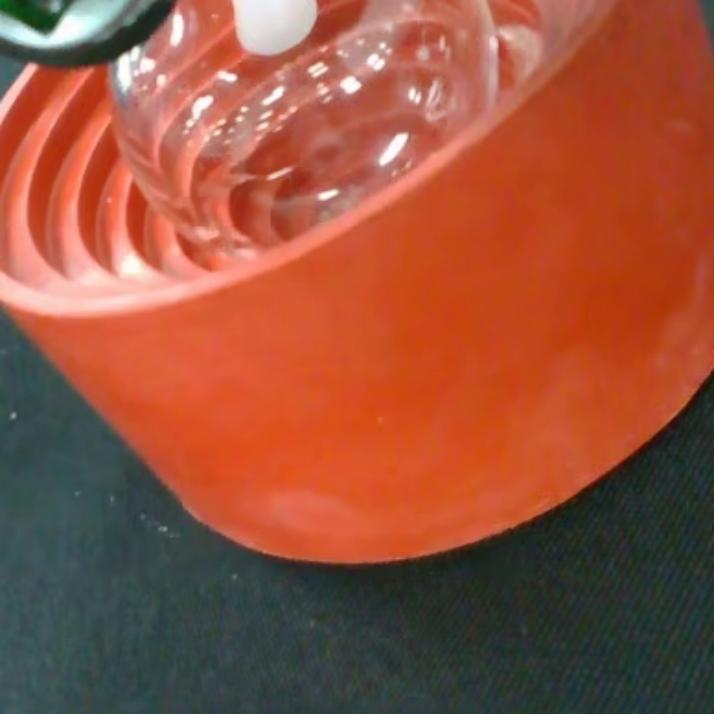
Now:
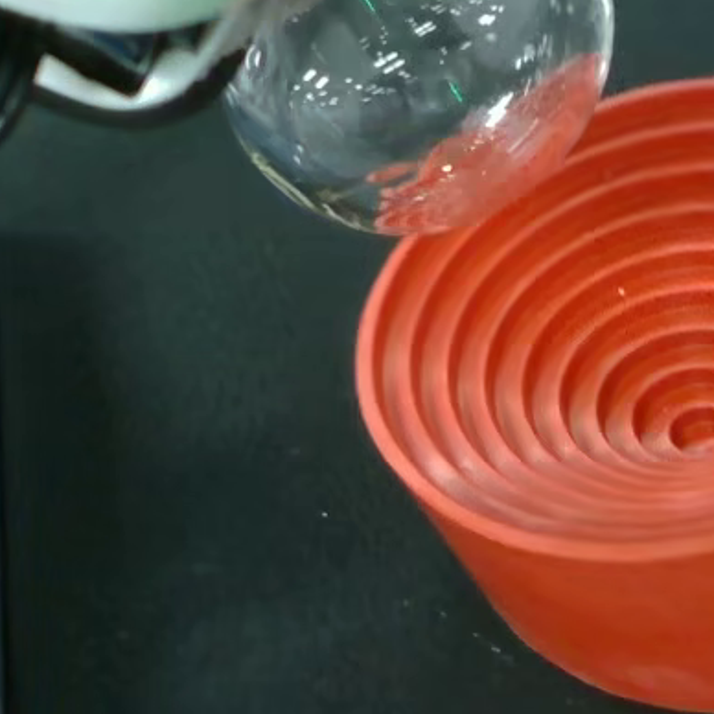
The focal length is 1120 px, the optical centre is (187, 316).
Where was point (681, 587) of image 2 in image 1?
[259, 340]
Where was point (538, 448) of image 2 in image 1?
[173, 252]
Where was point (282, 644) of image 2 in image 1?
out of view
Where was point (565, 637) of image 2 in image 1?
[196, 473]
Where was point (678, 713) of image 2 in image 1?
[353, 572]
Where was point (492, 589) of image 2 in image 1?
[116, 426]
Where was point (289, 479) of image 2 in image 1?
out of view
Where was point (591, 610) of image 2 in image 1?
[185, 405]
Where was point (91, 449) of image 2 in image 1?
out of view
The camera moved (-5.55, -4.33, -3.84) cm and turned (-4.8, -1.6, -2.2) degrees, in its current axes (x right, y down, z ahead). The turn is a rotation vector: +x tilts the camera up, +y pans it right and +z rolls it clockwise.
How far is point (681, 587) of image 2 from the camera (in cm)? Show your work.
Match in image 1: (259, 340)
Lens distortion: small
With the camera's turn undone = (259, 340) rotated by (4.8, 1.6, 2.2) degrees = (291, 249)
Shift in x = 291 - 681 = -390 px
Pixels from centre = 291 - 187 = 104 px
Depth = (focal length * move right - pixels from centre * move ahead) / shift = (1120 * (-5.55) - 104 * (-3.84)) / (-390) = (-6216 - (-399.36)) / (-390) = -5816.64 / (-390) = 14.9 cm
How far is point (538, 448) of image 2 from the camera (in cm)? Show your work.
Match in image 1: (173, 252)
Lens distortion: small
With the camera's turn undone = (173, 252) rotated by (4.8, 1.6, 2.2) degrees = (209, 157)
Shift in x = 209 - 538 = -329 px
Pixels from centre = 209 - 187 = 22 px
Depth = (focal length * move right - pixels from centre * move ahead) / shift = (1120 * (-5.55) - 22 * (-3.84)) / (-329) = (-6216 - (-84.48)) / (-329) = -6131.52 / (-329) = 18.6 cm
